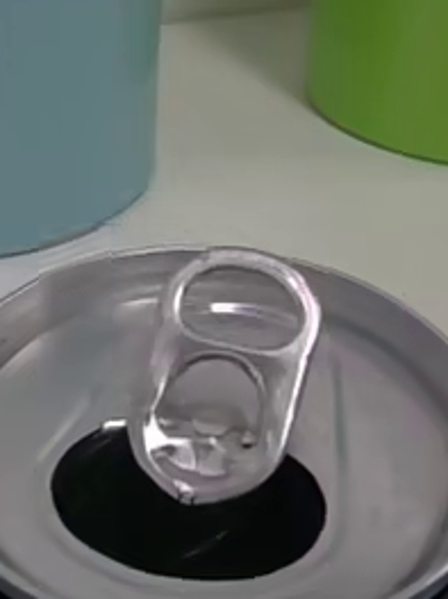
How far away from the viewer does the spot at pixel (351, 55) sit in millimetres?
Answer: That's 377 mm.
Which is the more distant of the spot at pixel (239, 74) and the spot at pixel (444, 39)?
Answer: The spot at pixel (239, 74), it's more distant.
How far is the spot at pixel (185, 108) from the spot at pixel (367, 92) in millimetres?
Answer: Roughly 84 mm.
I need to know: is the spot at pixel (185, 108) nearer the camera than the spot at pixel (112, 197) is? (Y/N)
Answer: N
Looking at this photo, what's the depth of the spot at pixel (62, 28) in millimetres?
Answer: It's 262 mm away.
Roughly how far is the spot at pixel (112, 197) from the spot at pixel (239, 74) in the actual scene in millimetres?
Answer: Roughly 163 mm.
